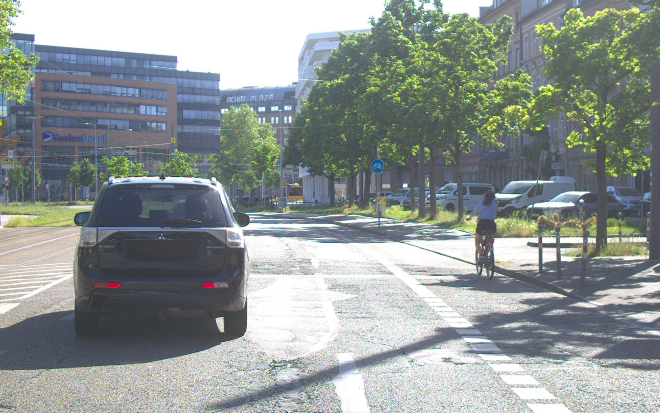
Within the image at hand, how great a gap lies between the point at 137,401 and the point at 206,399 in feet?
1.64

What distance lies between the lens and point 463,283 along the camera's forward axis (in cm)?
2115

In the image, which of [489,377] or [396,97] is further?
[396,97]

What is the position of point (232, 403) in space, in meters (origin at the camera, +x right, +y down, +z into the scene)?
(-0.70, 1.47, 8.66)

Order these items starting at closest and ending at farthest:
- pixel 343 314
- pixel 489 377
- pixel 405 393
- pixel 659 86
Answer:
pixel 405 393 < pixel 489 377 < pixel 343 314 < pixel 659 86

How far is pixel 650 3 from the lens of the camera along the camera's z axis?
21.9 meters

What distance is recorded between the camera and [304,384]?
944 cm

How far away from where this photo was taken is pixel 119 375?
9942 millimetres

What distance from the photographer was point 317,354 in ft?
36.8

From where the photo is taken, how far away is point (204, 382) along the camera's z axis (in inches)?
374

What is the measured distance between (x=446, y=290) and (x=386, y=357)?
826 centimetres

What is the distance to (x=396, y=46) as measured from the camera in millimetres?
54445

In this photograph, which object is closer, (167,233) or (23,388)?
(23,388)

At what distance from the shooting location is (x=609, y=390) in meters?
9.22

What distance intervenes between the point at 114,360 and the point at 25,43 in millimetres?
58365

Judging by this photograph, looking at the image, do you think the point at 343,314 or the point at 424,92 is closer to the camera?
the point at 343,314

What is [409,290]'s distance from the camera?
750 inches

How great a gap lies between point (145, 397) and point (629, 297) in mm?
10578

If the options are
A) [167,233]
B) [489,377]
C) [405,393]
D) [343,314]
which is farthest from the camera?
[343,314]

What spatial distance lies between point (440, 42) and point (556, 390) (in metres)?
48.4

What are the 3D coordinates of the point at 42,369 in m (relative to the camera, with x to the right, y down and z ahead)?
(-2.45, 1.43, 10.11)

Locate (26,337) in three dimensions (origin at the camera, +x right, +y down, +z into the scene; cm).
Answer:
(-314, 140, 1231)

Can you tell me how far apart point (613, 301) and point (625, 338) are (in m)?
4.63
